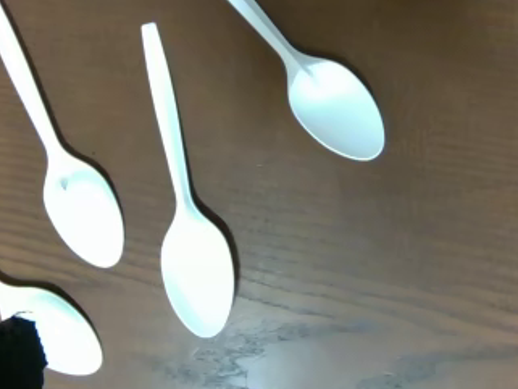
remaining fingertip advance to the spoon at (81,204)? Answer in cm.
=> 17.3 cm
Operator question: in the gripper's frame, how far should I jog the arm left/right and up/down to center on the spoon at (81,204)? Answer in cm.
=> left: 10.9 cm; down: 7.2 cm
